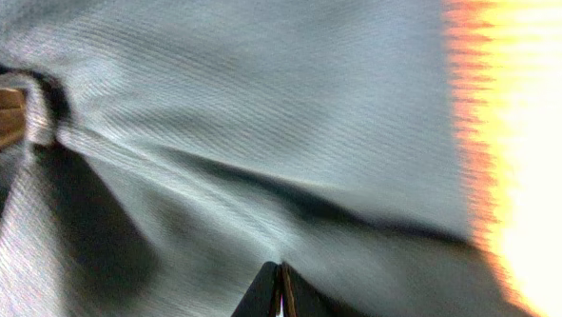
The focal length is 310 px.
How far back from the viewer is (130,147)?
0.372 feet

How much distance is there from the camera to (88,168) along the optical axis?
12.5 centimetres

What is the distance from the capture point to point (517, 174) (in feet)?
0.249

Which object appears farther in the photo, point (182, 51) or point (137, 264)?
point (137, 264)

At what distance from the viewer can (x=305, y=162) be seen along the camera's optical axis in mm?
92

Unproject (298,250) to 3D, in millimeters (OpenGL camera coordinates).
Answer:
(6, -30, -101)

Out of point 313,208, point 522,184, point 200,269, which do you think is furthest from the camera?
point 200,269

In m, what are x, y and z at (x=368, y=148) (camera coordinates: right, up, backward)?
(0.024, 0.003, -0.084)

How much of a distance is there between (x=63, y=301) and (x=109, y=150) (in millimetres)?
67

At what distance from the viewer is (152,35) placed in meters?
0.102

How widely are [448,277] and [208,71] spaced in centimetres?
9.5

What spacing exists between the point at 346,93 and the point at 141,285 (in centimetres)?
10.9

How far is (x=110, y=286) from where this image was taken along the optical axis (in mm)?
125

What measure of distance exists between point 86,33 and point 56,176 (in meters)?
0.058

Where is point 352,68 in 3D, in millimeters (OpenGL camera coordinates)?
(19, 24, -81)

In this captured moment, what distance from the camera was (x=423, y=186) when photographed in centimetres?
8.3

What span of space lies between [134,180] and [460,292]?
0.385 ft

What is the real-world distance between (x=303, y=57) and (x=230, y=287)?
8.5cm

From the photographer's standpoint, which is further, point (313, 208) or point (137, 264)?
point (137, 264)

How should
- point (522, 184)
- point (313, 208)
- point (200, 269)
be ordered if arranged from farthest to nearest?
point (200, 269), point (313, 208), point (522, 184)

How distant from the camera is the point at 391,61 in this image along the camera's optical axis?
7.7cm

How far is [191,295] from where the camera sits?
119 mm
